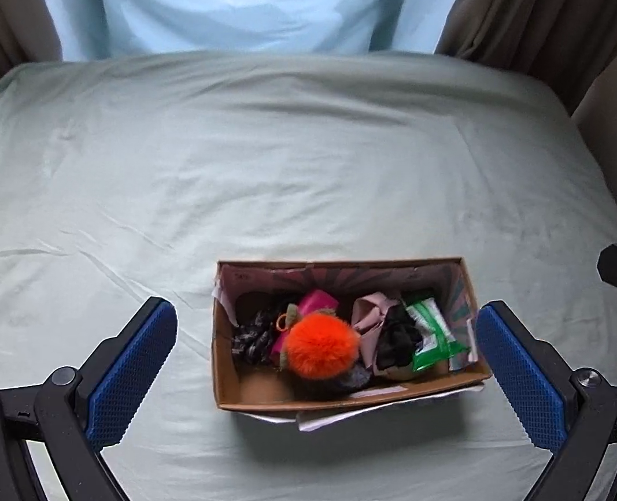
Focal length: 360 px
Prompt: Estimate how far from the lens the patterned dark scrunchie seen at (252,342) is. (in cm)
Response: 43.9 cm.

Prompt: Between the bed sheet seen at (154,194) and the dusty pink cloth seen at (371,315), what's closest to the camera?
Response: The dusty pink cloth.

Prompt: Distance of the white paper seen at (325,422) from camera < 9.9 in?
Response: Nope.

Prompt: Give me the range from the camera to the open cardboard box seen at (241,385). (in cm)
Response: 43.8 cm.

